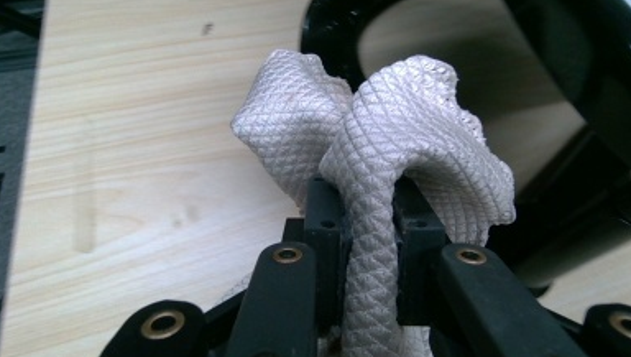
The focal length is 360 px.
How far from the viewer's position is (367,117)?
0.291ft

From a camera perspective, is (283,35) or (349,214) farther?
(283,35)

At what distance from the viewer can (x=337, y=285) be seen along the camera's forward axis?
3.19 inches

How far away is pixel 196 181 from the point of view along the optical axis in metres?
0.196

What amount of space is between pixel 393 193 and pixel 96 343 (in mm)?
146

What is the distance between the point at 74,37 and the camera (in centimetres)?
25.5

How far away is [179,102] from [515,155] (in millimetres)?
207

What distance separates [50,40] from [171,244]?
0.188m

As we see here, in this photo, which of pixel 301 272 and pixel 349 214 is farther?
pixel 349 214

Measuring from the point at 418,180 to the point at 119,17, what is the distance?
27.1cm

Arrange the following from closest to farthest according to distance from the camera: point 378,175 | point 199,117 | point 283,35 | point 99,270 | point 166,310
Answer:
point 166,310 < point 378,175 < point 99,270 < point 199,117 < point 283,35

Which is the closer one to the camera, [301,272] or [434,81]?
[301,272]

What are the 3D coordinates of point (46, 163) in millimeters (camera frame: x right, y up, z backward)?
(-148, 8, -200)

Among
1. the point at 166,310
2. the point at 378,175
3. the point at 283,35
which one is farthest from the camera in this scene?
the point at 283,35

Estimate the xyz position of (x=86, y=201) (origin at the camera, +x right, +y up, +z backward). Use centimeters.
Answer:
(-11.9, -1.2, -18.9)

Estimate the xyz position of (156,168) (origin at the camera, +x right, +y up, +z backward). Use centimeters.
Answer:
(-8.7, 0.5, -20.0)

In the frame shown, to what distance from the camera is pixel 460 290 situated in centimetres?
6.2

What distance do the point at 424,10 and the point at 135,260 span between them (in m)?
0.267

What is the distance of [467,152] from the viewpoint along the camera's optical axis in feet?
0.294

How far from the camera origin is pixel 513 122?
22.2 centimetres

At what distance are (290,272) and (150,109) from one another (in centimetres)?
19.2

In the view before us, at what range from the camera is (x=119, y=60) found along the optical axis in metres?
0.244

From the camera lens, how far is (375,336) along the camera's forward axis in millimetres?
80
